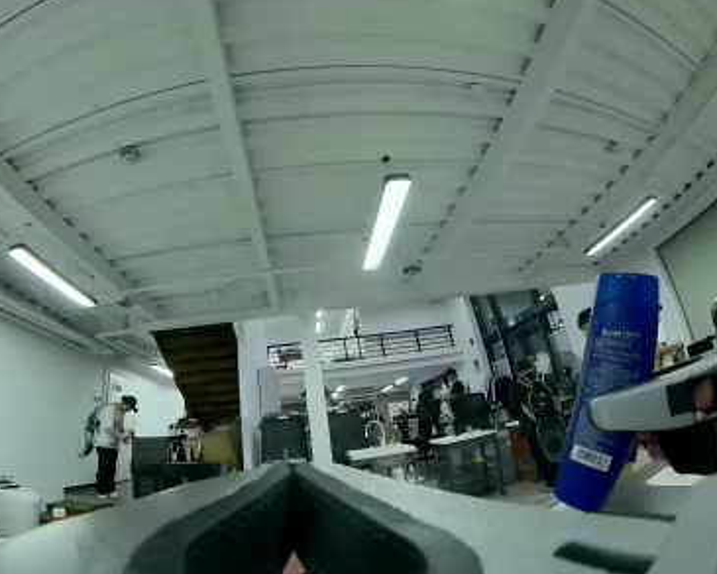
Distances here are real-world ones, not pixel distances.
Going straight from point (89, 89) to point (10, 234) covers 1.85m.
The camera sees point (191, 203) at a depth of 2.15m.
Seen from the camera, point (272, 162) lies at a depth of 2.04m.
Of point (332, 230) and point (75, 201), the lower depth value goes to point (75, 201).
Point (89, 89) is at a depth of 1.10m.
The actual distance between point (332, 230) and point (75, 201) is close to 2.35m.
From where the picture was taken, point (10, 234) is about 1.57m away.
